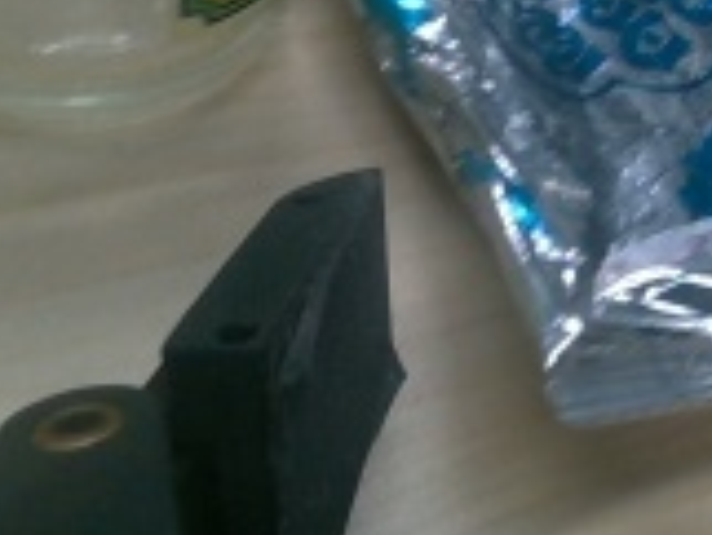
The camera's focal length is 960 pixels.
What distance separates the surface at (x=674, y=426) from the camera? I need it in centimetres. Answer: 12.3 centimetres
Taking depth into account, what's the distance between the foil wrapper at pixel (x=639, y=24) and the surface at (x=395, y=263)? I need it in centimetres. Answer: 6.2 centimetres
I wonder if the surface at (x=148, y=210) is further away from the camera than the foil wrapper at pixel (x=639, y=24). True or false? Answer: False
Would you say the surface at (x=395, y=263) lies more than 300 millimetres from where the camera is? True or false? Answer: False
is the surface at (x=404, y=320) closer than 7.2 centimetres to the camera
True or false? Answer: False
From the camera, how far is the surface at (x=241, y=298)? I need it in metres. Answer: 0.077 metres
